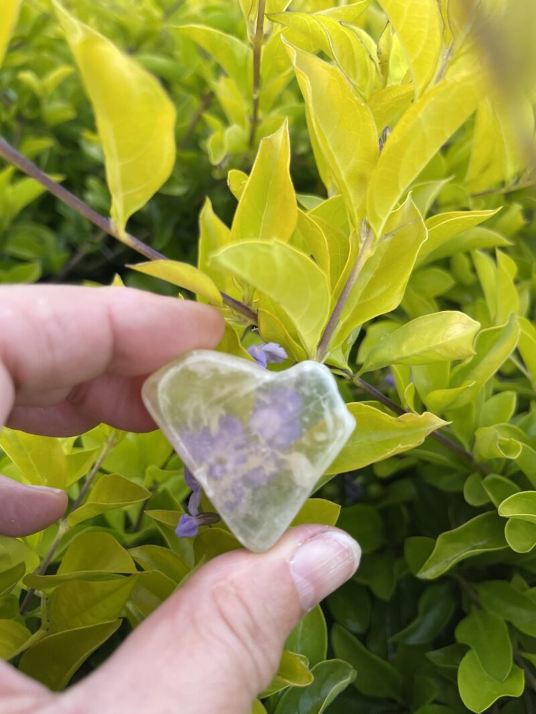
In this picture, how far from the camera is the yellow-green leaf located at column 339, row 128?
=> 7.6 in
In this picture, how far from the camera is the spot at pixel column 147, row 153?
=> 7.0 in
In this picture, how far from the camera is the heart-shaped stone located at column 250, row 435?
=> 7.5 in
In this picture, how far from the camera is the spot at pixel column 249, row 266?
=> 6.8 in
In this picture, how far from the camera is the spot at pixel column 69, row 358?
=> 8.1 in
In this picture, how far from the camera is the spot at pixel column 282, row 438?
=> 7.5 in
